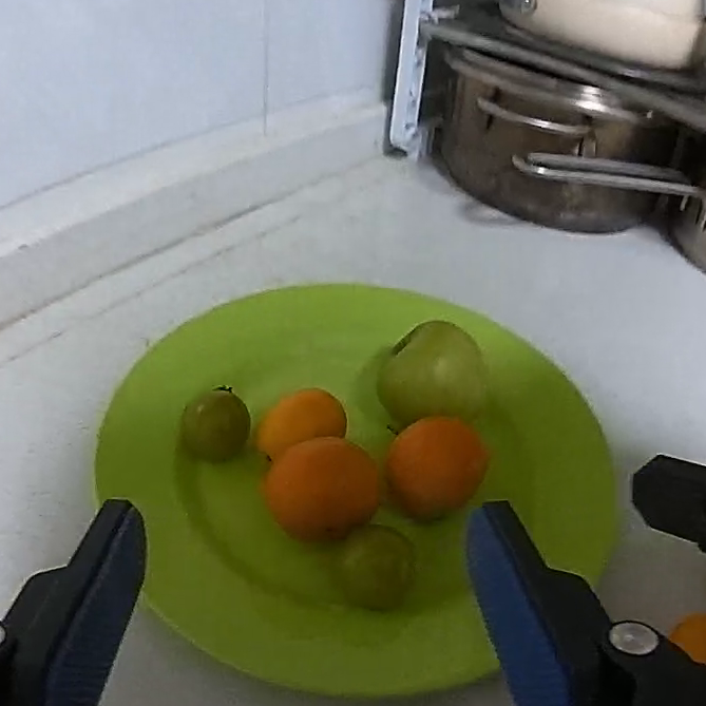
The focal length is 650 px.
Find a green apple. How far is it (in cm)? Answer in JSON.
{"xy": [433, 375], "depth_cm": 26.5}
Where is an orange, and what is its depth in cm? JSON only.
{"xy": [439, 460], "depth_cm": 23.7}
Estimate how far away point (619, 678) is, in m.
0.068
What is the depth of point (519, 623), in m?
0.088
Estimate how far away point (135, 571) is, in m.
0.111
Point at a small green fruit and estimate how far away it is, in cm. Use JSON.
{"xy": [216, 422], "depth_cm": 26.5}
